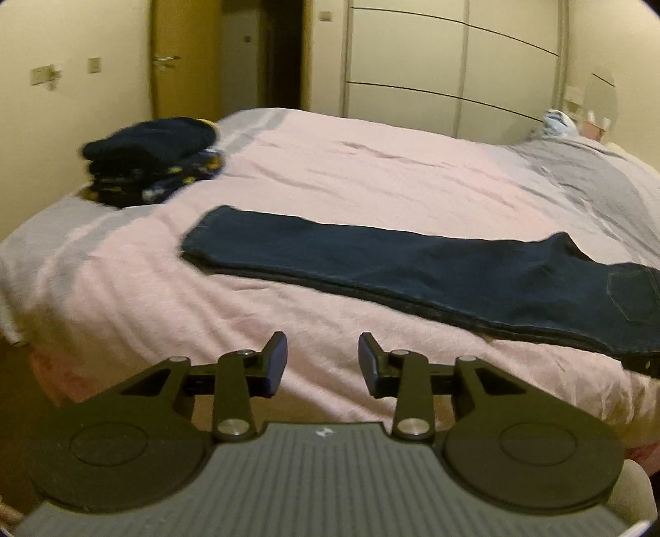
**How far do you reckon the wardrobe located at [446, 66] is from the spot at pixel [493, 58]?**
About 40.2 cm, straight-line.

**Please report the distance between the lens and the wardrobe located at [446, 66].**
I'd say 169.1 cm.

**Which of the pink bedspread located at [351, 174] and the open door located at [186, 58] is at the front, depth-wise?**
Looks like the pink bedspread.

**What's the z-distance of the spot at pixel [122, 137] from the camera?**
I'd estimate 49.2 cm.

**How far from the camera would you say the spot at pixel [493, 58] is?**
I'd say 156.9 cm.

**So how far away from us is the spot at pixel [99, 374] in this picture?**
Roughly 29.4 cm.

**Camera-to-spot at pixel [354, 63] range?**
About 176.7 cm.

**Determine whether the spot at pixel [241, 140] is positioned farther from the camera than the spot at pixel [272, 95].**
No

